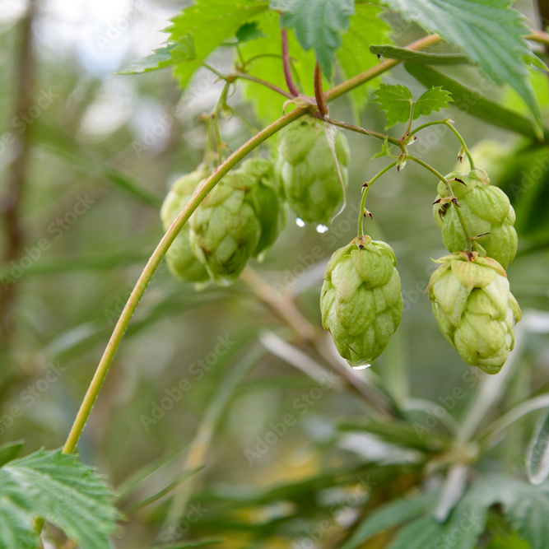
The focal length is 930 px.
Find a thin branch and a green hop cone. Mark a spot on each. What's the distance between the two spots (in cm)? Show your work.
Thin branch: pixel (363, 131), depth ≈ 22.6 cm
Green hop cone: pixel (362, 299), depth ≈ 23.0 cm
Offset in the image plane ≈ 4.1 cm
Depth offset = 23.0 - 22.6 = 0.4 cm
Total distance = √(offset in the image plane² + depth offset²) = √(4.1² + 0.4²) = 4.1 cm
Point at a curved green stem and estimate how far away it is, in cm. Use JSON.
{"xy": [187, 216], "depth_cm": 22.4}
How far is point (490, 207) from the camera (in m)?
0.230
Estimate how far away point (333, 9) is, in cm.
21.6
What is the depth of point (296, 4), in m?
0.220
